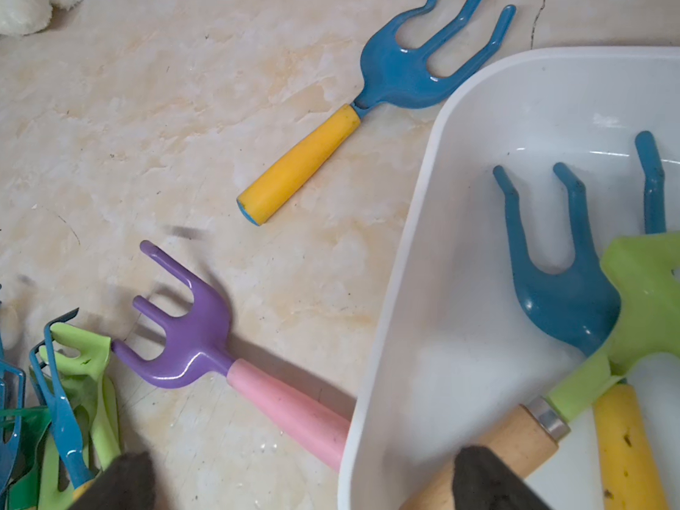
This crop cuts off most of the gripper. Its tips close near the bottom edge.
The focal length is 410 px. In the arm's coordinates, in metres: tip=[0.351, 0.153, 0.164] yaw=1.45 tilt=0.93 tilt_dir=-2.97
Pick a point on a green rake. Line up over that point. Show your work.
Green rake: at (679, 301)
Going straight down, the gripper lands at: (387, 462)
Error right in the image ≈ 0.129 m
Error up in the image ≈ 0.061 m
Image right, in the arm's axes = (cos(yaw), sin(yaw)) = (cos(1.45), sin(1.45)) = (0.121, 0.993)
Image up, in the arm's axes = (-sin(yaw), cos(yaw)) = (-0.993, 0.121)
Move = error right × image right + error up × image up = 0.129 × (0.121, 0.993) + 0.061 × (-0.993, 0.121) = (-0.045, 0.135) m
New position = tip + move = (0.351, 0.153) + (-0.045, 0.135) = (0.306, 0.288) m
Length of the move = √((-0.045)² + 0.135²) = 0.142 m
Lined up to begin with (within 0.02 m)? 0.142 ≥ 0.02, so no
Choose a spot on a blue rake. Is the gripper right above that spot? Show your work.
Blue rake: at (565, 294)
Going straight down, the gripper lands at: (387, 462)
Error right in the image ≈ 0.092 m
Error up in the image ≈ 0.072 m
Image right, in the arm's axes = (cos(yaw), sin(yaw)) = (cos(1.45), sin(1.45)) = (0.121, 0.993)
Image up, in the arm's axes = (-sin(yaw), cos(yaw)) = (-0.993, 0.121)
Move = error right × image right + error up × image up = 0.092 × (0.121, 0.993) + 0.072 × (-0.993, 0.121) = (-0.060, 0.100) m
New position = tip + move = (0.351, 0.153) + (-0.060, 0.100) = (0.291, 0.253) m
Length of the move = √((-0.060)² + 0.100²) = 0.117 m
Lined up (within 0.02 m)? 0.117 ≥ 0.02, so no
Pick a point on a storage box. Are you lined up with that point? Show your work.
Storage box: at (469, 155)
Going straight down, the gripper lands at: (387, 462)
Error right in the image ≈ 0.058 m
Error up in the image ≈ 0.149 m
Image right, in the arm's axes = (cos(yaw), sin(yaw)) = (cos(1.45), sin(1.45)) = (0.121, 0.993)
Image up, in the arm's axes = (-sin(yaw), cos(yaw)) = (-0.993, 0.121)
Move = error right × image right + error up × image up = 0.058 × (0.121, 0.993) + 0.149 × (-0.993, 0.121) = (-0.141, 0.076) m
New position = tip + move = (0.351, 0.153) + (-0.141, 0.076) = (0.210, 0.229) m
Length of the move = √((-0.141)² + 0.076²) = 0.160 m
Lined up (within 0.02 m)? 0.160 ≥ 0.02, so no
